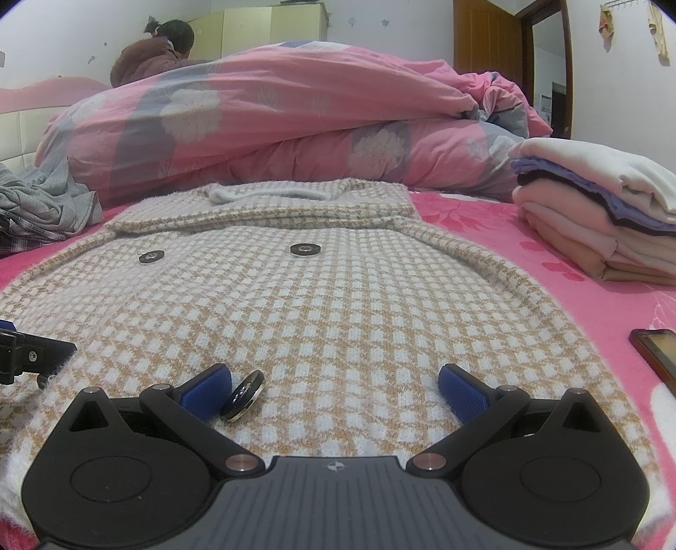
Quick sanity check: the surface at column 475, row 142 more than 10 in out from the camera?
Yes
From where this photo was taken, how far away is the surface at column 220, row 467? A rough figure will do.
That's 5 cm.
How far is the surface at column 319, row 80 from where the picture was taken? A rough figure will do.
Roughly 54 cm.
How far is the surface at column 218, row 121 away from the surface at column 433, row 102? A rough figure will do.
About 47 cm apart.
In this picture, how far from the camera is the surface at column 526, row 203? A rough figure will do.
48 cm from the camera.
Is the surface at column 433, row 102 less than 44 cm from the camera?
No
